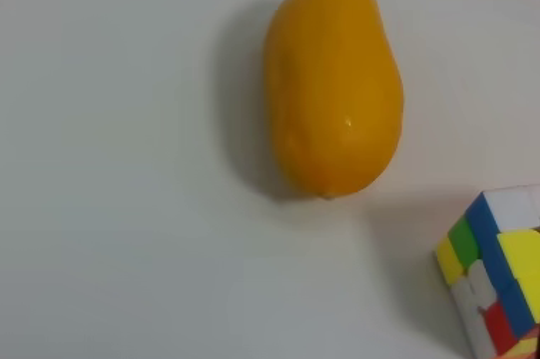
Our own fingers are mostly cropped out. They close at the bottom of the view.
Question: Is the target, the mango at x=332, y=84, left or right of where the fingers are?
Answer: right

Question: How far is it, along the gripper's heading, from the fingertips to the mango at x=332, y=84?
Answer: about 0.163m

